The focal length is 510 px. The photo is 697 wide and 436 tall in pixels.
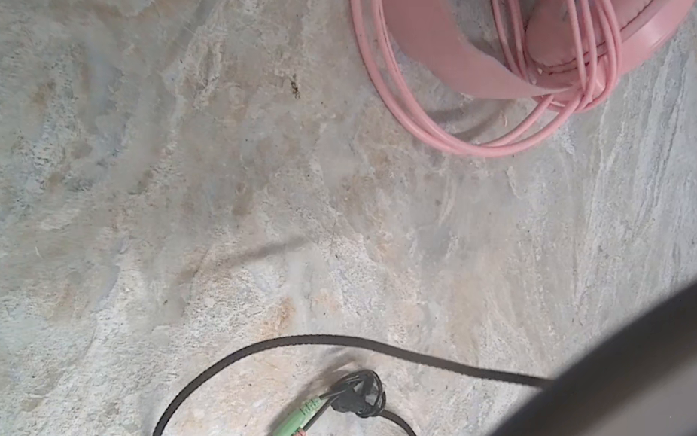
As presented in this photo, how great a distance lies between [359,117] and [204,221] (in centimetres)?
11.6

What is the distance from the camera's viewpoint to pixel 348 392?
0.976 feet

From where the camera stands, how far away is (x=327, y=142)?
1.004 feet

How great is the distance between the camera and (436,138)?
13.33 inches

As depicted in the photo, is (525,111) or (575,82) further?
(525,111)

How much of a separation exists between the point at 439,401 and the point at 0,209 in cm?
28.9

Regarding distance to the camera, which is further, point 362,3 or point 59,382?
point 362,3

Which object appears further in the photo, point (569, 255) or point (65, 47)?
point (569, 255)

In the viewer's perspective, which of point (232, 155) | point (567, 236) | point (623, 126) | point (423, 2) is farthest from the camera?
point (623, 126)

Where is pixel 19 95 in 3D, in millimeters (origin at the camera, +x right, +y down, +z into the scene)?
(-139, -47, 215)

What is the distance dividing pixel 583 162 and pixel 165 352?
1.250 feet

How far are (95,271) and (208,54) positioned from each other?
0.12 meters

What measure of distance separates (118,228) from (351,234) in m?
0.14

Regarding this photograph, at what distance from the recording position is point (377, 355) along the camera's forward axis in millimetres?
322

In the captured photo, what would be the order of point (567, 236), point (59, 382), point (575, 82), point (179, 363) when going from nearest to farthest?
point (59, 382), point (179, 363), point (575, 82), point (567, 236)

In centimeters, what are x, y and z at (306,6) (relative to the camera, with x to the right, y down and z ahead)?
(-2.5, -10.5, 30.2)

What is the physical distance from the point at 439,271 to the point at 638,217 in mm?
273

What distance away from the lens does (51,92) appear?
0.727ft

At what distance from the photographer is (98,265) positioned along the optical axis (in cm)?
22.6

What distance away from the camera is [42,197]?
8.49 inches

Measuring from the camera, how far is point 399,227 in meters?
0.34

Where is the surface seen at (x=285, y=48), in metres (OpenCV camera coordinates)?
(-0.036, -0.082, 0.292)

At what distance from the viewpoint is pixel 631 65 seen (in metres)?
0.36
